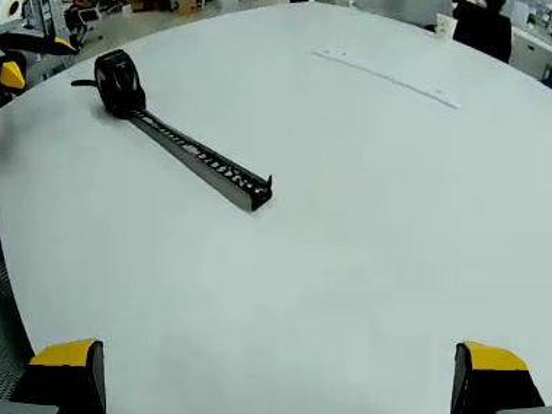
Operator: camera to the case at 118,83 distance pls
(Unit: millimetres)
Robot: 338 mm.
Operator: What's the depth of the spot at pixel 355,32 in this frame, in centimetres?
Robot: 64.8 cm.
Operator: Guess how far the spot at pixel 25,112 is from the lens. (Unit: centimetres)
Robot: 41.5 cm.
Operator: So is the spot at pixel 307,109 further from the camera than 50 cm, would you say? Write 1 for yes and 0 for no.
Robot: 0
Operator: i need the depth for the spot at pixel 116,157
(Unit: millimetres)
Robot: 308 mm.
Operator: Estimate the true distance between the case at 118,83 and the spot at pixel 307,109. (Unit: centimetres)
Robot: 24.9 cm.
